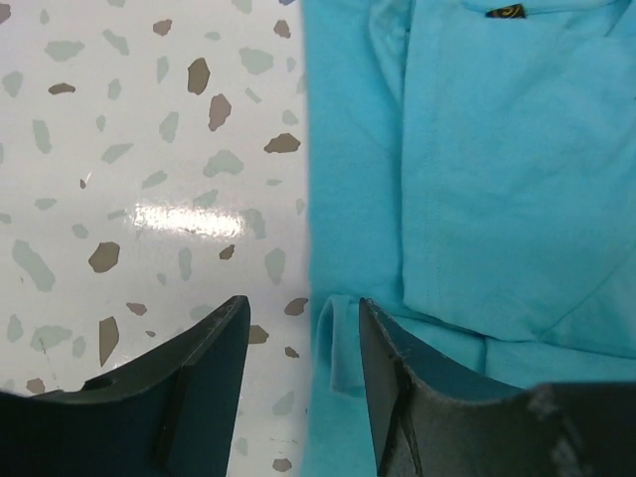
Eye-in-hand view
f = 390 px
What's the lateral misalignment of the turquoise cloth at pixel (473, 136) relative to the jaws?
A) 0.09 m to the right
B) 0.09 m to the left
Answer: A)
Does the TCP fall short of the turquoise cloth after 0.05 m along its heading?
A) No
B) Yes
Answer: B)
